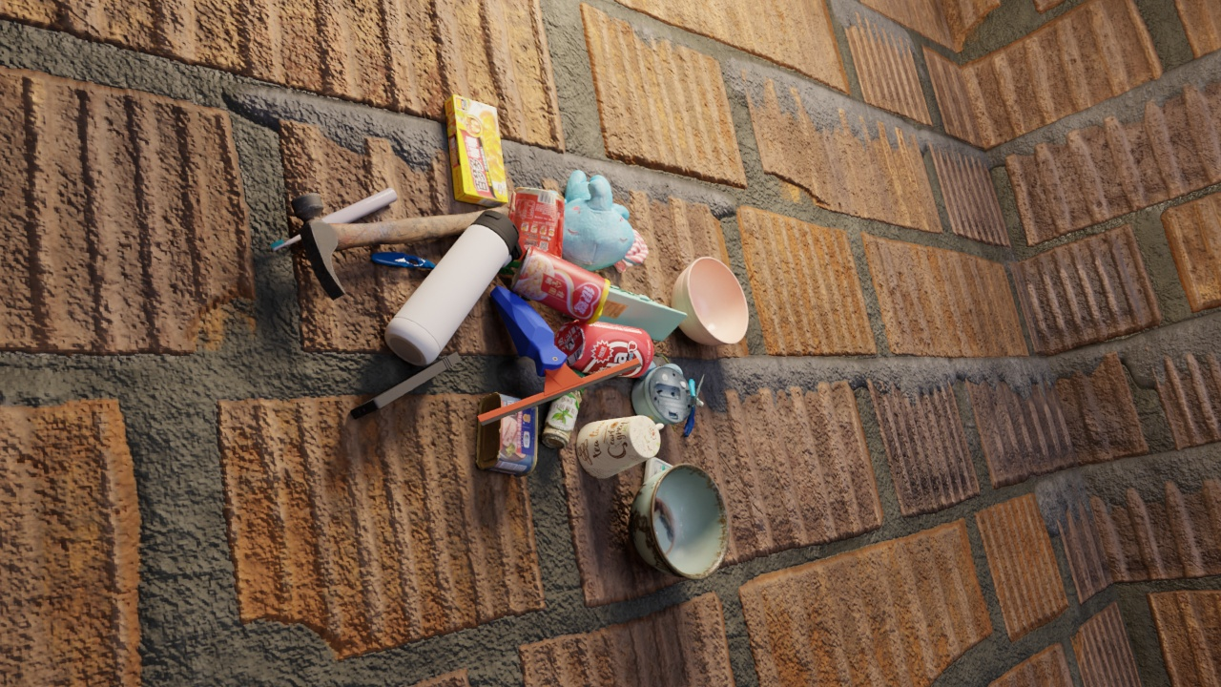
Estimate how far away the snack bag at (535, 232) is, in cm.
121.7
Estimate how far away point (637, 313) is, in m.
1.270
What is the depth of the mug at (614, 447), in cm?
122.6
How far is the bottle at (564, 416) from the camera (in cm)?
119.6
